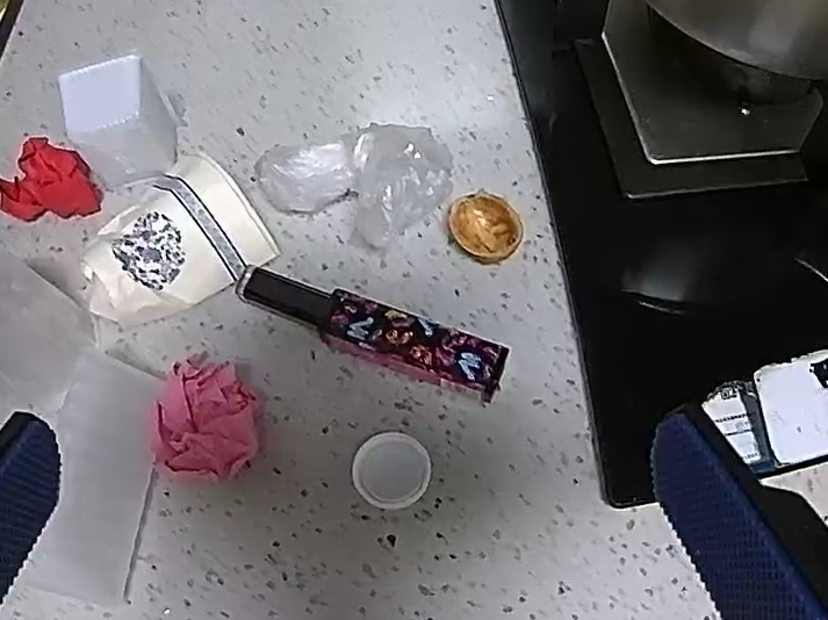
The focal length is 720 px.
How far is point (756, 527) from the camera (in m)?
0.07
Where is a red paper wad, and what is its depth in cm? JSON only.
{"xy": [50, 178], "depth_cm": 35.9}
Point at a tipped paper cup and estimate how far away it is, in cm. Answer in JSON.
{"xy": [178, 257], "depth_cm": 33.7}
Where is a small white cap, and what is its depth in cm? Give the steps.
Position in the image: (390, 471)
Endpoints: (363, 500), (420, 442)
Size in pixels = √((420 - 363)² + (500 - 442)²) = 81 px
Actual size ≈ 3.5 cm
Depth = focal length · actual size / size in pixels = 720 · 3.5 / 81 = 31.1 cm
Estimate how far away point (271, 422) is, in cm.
31.0
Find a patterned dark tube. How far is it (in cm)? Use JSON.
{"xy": [373, 332], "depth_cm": 30.4}
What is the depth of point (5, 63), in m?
0.47
